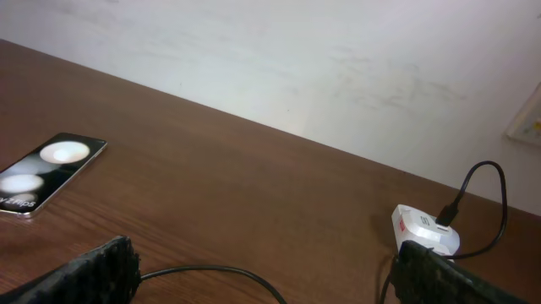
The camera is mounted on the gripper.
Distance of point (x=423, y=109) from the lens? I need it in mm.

546 mm

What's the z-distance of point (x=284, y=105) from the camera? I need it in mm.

614 mm

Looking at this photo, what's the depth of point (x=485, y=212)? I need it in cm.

53.2 cm

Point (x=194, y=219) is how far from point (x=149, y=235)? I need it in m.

0.055 m

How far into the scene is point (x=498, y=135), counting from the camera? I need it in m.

0.532 m

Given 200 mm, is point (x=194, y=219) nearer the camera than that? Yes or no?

No

